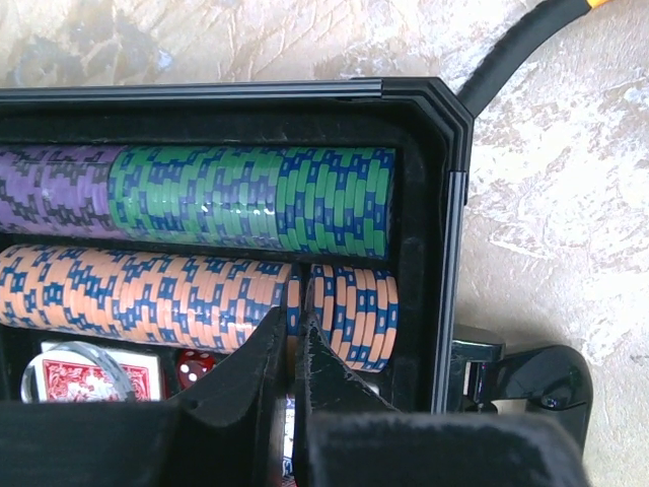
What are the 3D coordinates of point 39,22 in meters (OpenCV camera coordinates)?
(-0.138, -0.106, 0.206)

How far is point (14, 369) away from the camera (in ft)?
0.674

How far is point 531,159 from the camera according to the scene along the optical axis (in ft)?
0.563

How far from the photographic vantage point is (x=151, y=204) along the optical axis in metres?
0.159

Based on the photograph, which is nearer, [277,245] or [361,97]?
[361,97]

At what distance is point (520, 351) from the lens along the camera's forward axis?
0.157 metres

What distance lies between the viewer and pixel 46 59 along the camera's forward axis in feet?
0.686

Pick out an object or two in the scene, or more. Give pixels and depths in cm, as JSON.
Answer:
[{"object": "orange chips", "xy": [135, 294], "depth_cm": 17.0}]

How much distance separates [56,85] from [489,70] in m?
0.199

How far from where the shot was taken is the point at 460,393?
14.8 cm

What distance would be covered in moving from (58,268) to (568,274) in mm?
211

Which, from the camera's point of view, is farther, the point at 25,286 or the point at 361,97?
the point at 25,286

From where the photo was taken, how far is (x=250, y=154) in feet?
0.510

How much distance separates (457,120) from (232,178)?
76mm

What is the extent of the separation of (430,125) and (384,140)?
19 millimetres

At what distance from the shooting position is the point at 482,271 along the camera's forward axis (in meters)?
0.184

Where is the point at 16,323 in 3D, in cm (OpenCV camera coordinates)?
(-13.8, 3.6, 19.1)

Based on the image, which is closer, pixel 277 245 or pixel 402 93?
pixel 402 93
